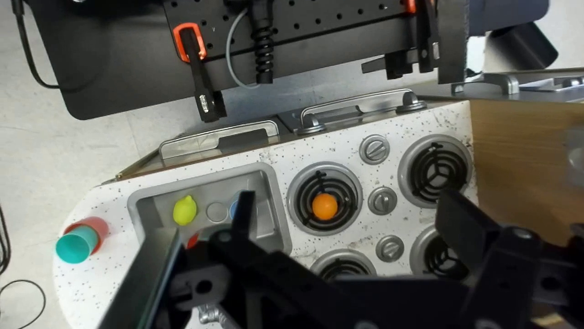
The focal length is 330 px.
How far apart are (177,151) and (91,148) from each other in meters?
0.569

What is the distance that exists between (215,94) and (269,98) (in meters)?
0.718

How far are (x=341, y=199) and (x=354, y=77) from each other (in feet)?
2.163

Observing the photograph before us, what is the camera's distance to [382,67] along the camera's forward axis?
461mm

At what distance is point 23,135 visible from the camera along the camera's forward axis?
3.446 feet

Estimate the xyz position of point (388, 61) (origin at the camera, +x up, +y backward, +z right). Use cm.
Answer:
(13.4, -43.3, 12.6)

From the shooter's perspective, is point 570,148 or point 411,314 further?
point 570,148

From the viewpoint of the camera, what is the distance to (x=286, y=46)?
0.396 m

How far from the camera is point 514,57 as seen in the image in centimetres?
106.5

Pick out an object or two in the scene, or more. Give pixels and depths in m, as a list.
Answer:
- sink (278, 205): 0.581 m

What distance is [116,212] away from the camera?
0.560 metres

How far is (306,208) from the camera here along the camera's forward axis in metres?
0.584

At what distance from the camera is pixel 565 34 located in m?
1.154

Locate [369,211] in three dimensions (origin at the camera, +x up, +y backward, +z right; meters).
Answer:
(-0.083, -0.606, 0.142)

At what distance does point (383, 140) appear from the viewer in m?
0.579

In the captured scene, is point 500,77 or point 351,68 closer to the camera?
point 500,77

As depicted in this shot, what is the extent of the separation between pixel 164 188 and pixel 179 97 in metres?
0.215

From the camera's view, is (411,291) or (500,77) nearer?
(411,291)
